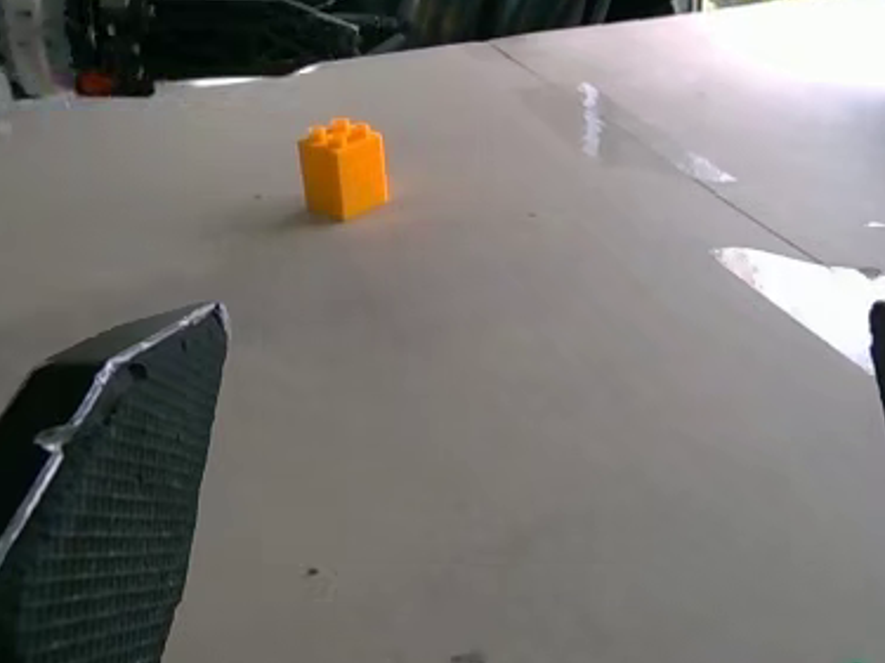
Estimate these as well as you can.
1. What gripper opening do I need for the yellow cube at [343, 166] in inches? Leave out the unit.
1.7
